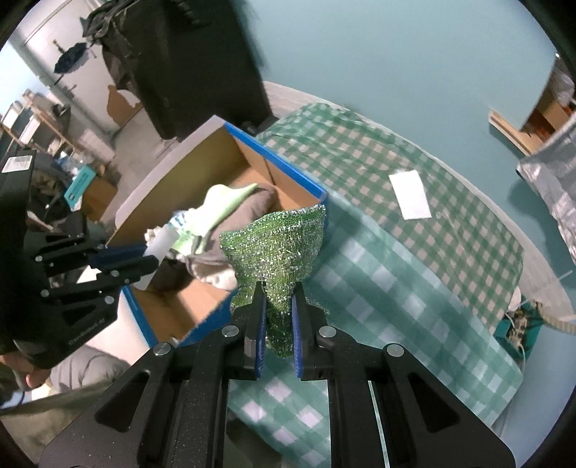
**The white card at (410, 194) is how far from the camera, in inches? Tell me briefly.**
The camera is 26.0 inches from the white card at (410, 194).

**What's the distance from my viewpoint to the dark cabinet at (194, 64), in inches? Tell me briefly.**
It's roughly 26.0 inches from the lens.

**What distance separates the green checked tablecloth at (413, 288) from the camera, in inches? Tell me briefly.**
About 11.5 inches from the camera.

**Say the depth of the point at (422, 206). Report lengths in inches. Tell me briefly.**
The camera is 25.2 inches from the point at (422, 206).

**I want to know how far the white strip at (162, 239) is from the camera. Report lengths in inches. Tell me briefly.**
Roughly 7.1 inches from the viewpoint.

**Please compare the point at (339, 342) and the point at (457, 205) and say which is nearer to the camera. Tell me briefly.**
Going with the point at (339, 342).

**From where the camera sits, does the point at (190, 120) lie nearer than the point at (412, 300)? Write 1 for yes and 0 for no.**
0

